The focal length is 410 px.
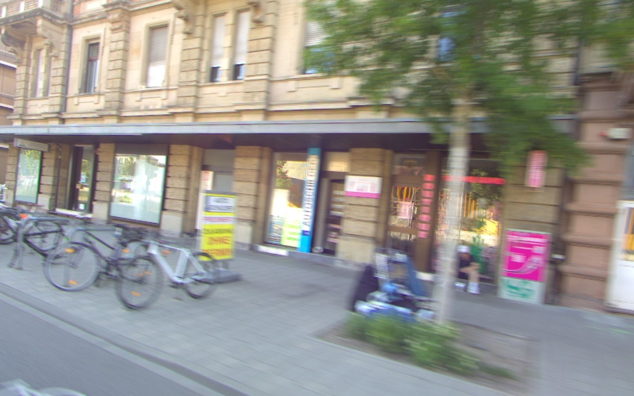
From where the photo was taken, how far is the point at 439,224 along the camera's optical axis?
10282 millimetres

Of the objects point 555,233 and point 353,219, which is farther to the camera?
point 353,219

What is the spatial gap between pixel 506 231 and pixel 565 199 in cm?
132

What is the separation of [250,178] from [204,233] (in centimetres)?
547

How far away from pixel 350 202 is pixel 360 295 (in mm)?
4956

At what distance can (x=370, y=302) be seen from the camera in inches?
238

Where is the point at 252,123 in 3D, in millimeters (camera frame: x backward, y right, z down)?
(-10517, -1642, -1806)

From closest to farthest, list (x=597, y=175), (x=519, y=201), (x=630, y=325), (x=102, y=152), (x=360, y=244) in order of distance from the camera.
(x=630, y=325) < (x=597, y=175) < (x=519, y=201) < (x=360, y=244) < (x=102, y=152)

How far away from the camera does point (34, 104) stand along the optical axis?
63.8ft

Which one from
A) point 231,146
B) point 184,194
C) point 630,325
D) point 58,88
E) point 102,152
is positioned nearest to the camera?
point 630,325

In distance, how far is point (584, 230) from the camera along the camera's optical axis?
837 cm

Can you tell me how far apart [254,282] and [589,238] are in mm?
6696

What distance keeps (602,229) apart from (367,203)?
5007mm

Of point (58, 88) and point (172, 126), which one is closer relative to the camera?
point (172, 126)

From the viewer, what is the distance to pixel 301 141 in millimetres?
10895

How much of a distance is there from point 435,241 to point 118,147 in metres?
12.3

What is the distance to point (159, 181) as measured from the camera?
14.6 m

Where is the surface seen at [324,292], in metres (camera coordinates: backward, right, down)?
(-7.31, 0.14, 1.65)

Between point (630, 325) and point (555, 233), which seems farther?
point (555, 233)

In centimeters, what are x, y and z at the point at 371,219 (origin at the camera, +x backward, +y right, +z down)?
(-1059, 140, 53)

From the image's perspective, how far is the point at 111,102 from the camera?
641 inches

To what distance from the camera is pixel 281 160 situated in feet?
48.0

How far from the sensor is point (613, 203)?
818cm
